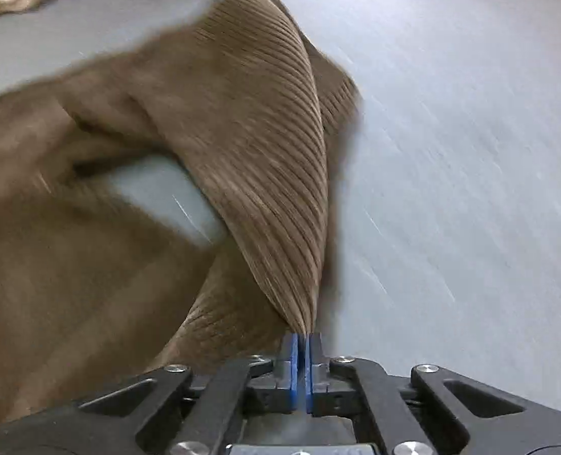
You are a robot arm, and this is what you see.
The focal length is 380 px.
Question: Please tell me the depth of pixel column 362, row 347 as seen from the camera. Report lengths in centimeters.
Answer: 24.2 centimeters

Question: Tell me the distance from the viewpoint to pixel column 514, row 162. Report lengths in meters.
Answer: 0.336 meters

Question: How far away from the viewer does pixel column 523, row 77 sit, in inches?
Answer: 17.1 inches

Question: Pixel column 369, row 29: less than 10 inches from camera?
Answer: no

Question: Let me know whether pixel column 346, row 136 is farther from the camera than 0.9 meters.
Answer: no

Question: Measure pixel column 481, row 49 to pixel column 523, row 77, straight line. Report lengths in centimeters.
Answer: 7.9 centimeters

